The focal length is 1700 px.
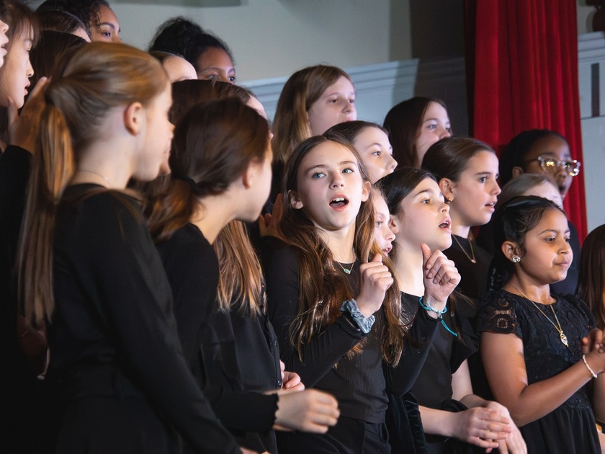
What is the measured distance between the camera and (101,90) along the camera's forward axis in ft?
9.84

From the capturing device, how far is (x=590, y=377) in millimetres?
5164

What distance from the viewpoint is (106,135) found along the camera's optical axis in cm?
301

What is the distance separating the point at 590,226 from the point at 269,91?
1957mm

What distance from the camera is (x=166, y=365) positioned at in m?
2.73

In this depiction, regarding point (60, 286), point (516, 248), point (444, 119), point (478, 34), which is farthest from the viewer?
point (478, 34)

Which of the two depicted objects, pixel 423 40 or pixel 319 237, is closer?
pixel 319 237

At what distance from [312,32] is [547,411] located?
4.90 meters

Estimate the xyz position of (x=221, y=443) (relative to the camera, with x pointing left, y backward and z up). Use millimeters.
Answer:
(134, -2805, -358)

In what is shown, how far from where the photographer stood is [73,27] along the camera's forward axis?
5700mm

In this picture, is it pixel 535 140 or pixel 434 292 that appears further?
pixel 535 140

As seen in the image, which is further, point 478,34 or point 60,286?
point 478,34

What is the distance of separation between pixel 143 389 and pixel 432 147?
4.16m

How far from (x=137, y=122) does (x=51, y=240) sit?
0.99ft

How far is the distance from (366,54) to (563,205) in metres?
1.68

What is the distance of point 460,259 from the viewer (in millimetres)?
6179

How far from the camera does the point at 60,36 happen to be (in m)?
4.79

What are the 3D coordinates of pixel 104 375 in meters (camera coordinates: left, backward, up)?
(0.33, -2.82, -0.25)

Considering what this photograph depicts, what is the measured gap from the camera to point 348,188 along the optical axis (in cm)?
461

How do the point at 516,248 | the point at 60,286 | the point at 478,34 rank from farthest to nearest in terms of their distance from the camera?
1. the point at 478,34
2. the point at 516,248
3. the point at 60,286

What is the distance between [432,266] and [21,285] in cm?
193

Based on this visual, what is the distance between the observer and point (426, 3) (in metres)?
9.77

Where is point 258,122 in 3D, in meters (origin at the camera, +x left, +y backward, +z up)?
(0.09, -3.45, 0.21)
